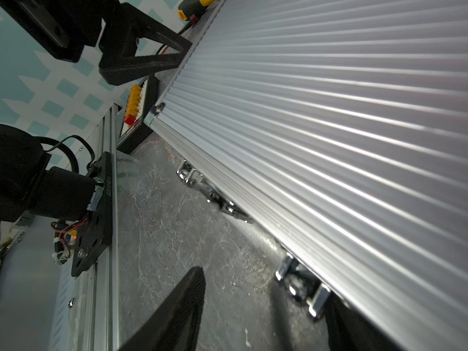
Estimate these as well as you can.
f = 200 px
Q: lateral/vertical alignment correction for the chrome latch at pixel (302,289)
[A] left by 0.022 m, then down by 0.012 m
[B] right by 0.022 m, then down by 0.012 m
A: B
